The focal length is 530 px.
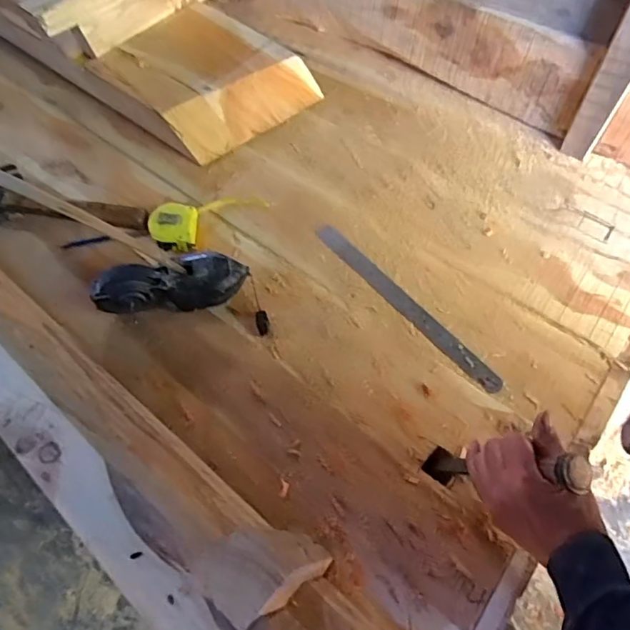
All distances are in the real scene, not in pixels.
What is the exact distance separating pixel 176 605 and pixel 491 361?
1.579 feet

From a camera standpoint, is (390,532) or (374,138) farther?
(374,138)

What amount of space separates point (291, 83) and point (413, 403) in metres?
0.588

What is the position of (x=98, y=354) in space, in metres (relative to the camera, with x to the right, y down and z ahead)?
(-0.282, 0.052, 0.694)

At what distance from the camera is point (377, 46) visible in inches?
38.63

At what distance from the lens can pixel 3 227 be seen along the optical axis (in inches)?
31.91

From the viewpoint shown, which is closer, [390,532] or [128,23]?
[390,532]

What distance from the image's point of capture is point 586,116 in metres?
0.824

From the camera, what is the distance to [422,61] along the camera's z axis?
3.056 ft

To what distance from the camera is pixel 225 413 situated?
2.145 ft

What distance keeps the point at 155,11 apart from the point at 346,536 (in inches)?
34.89

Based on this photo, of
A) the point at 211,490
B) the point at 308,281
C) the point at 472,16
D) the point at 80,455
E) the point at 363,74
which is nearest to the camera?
the point at 80,455

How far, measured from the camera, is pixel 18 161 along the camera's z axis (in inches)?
35.12

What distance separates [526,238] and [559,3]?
13.42 inches

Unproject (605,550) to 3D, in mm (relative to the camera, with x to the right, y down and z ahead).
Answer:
(243, 197, 447)

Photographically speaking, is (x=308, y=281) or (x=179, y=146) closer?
(x=308, y=281)

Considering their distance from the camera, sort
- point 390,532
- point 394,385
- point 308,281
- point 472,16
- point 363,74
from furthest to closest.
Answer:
point 363,74 → point 472,16 → point 308,281 → point 394,385 → point 390,532

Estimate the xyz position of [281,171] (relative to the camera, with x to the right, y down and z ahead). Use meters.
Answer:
(-0.052, -0.226, 0.843)

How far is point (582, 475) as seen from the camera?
454mm

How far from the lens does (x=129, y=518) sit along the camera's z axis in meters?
0.394

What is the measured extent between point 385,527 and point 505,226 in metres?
0.466

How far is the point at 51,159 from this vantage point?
0.890m

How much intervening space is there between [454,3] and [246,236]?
50.3cm
